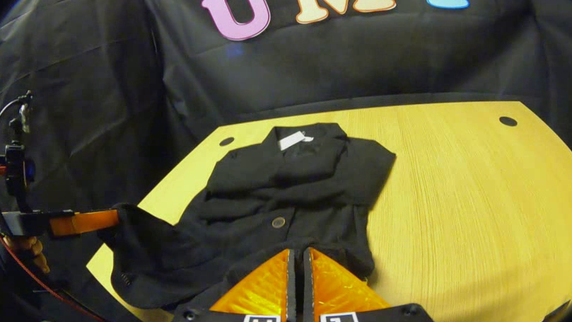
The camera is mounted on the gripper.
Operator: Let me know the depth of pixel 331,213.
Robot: around 31.6 cm
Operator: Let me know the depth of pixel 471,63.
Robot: around 53.2 cm
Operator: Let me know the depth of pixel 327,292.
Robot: around 8.8 cm
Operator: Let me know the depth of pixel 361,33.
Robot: around 62.3 cm
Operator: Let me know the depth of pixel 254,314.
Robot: around 7.2 cm
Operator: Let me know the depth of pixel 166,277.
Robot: around 23.7 cm
